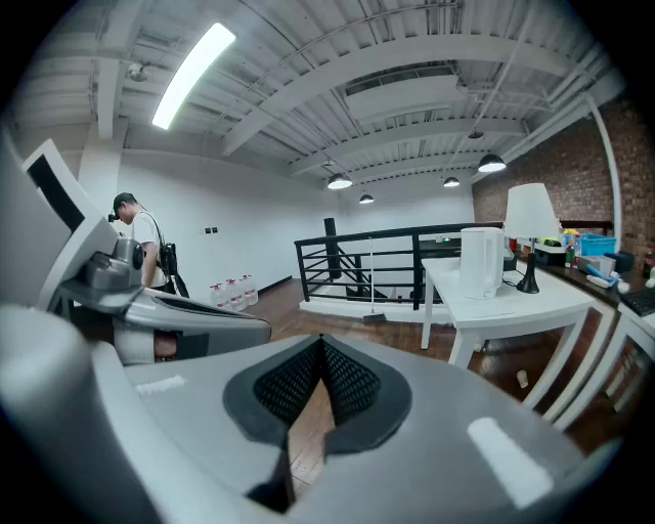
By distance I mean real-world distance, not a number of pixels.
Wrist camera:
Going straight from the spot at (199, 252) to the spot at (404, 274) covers 6.93 m.
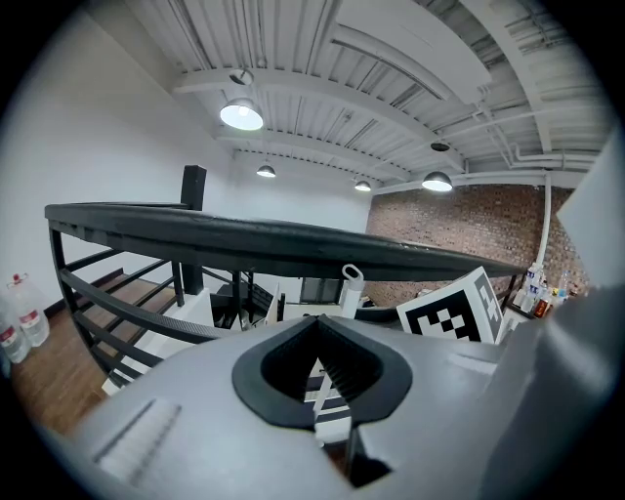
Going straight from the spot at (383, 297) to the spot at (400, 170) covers 4.16 m.
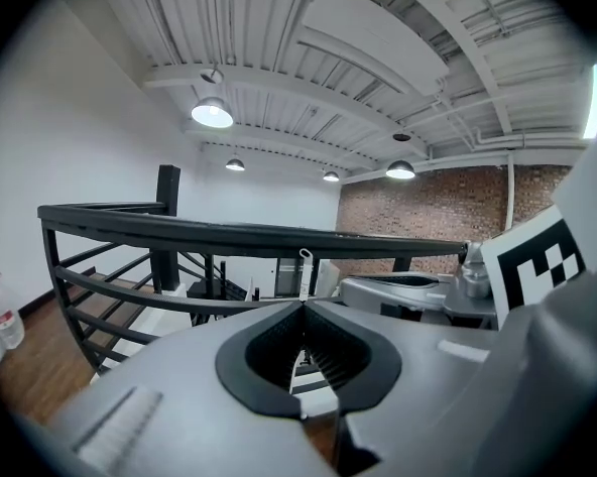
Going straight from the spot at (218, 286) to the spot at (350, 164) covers 6.28 m.
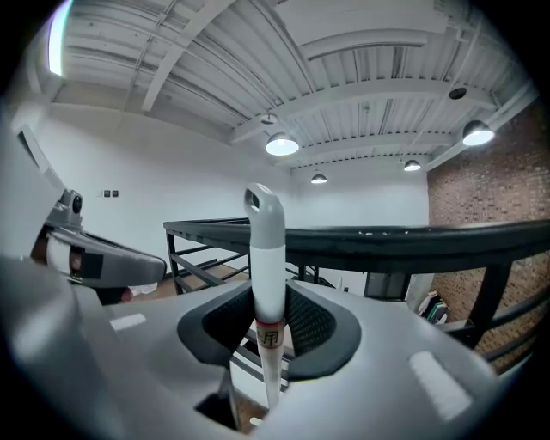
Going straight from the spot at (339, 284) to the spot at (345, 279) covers 1.91 m.
